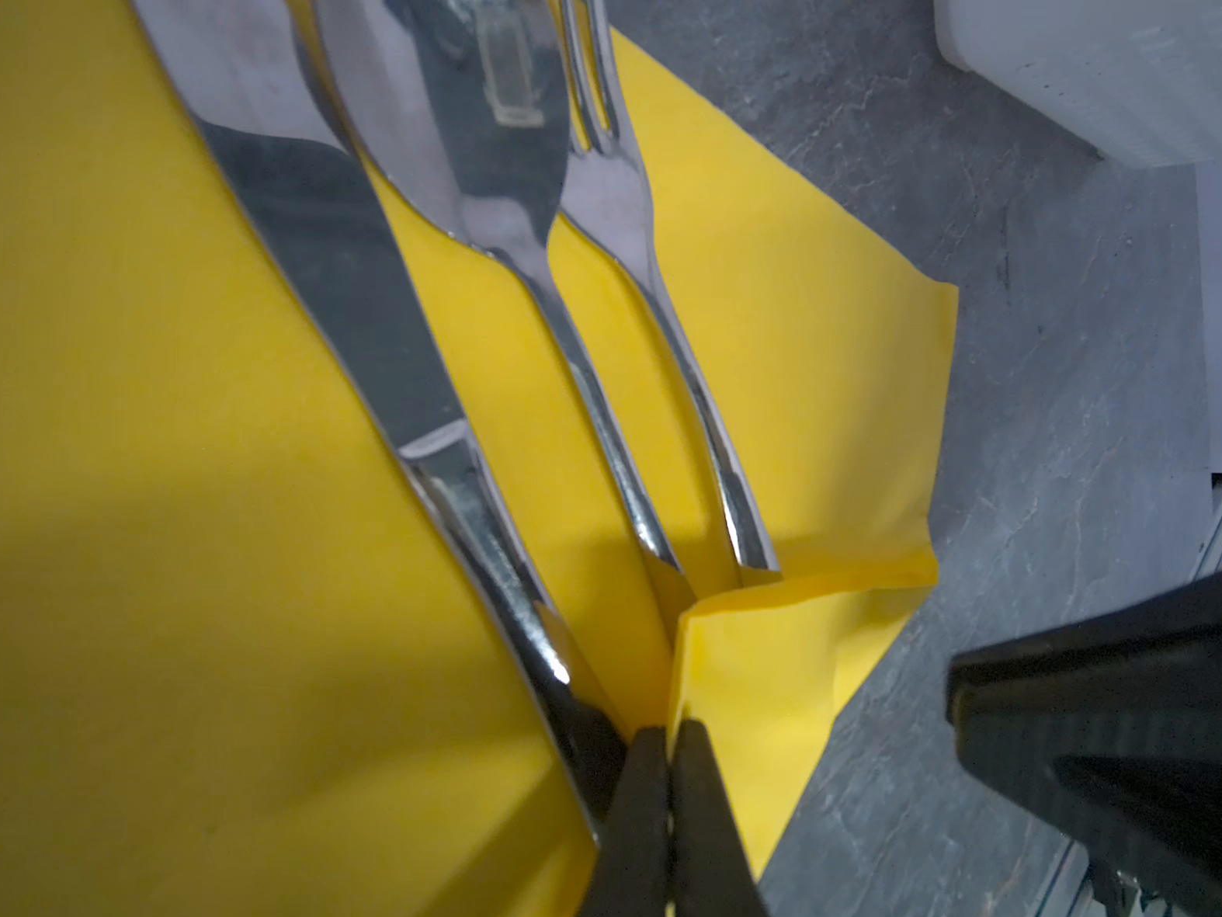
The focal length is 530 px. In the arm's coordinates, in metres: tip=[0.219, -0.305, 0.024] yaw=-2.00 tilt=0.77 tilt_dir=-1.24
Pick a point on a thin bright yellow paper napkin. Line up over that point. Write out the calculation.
Thin bright yellow paper napkin: pixel (106, 484)
Where the gripper would land: (622, 737)
Error right in the picture ≈ -0.072 m
Error up in the picture ≈ 0.046 m
Picture right, in the arm's axes = (cos(yaw), sin(yaw)) = (cos(-2.00), sin(-2.00)) = (-0.416, -0.909)
Picture up, in the arm's axes = (-sin(yaw), cos(yaw)) = (0.909, -0.416)
Move = error right * picture right + error up * picture up = -0.072 * (-0.416, -0.909) + 0.046 * (0.909, -0.416) = (0.072, 0.046) m
Goal = tip + move = (0.219, -0.305) + (0.072, 0.046) = (0.291, -0.259) m
Distance to move = sqrt(0.072^2 + 0.046^2) = 0.085 m
Lined up before moving (within 0.02 m)? 0.085 >= 0.02, so no
